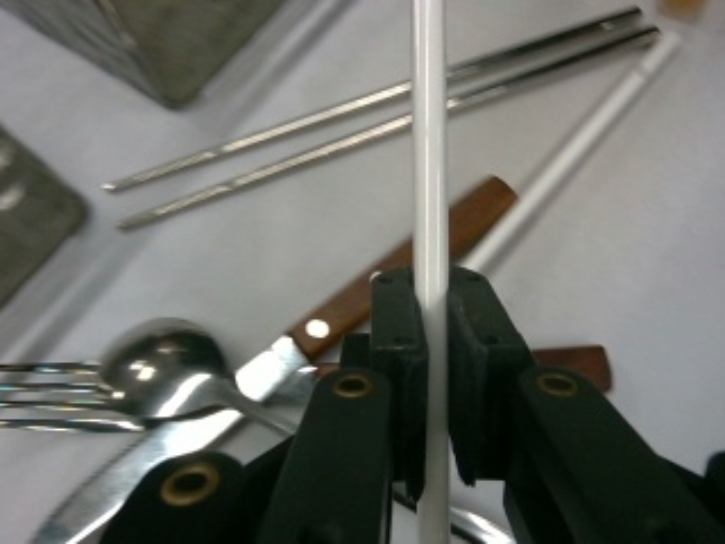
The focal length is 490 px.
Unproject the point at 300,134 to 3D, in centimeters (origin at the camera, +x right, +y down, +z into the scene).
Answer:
(-2.6, -5.7, 20.5)

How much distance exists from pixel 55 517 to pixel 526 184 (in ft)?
0.645

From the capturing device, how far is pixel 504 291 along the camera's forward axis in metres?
0.177

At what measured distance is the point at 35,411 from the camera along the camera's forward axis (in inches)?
6.69

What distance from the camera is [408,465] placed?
77mm

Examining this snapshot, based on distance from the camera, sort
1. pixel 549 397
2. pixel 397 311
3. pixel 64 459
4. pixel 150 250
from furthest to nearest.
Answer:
pixel 150 250, pixel 64 459, pixel 397 311, pixel 549 397

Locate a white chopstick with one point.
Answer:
(429, 137)

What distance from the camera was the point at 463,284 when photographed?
0.101 meters

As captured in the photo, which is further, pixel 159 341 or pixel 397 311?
pixel 159 341

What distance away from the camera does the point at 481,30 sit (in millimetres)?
219

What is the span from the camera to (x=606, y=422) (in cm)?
6.1

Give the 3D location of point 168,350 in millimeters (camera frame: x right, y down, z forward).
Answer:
(-64, 26, 166)

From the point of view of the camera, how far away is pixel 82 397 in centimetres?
17.0

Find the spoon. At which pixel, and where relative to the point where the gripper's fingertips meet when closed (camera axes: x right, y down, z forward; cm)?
(159,370), offset (-8.1, 2.6, 5.1)

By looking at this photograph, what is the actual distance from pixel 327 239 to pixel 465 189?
5.8 cm

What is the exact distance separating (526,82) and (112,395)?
200 mm

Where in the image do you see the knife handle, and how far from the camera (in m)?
(472, 221), 0.177 m

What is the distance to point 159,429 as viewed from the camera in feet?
0.517

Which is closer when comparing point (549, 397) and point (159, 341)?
point (549, 397)

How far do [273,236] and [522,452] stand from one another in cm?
13.8
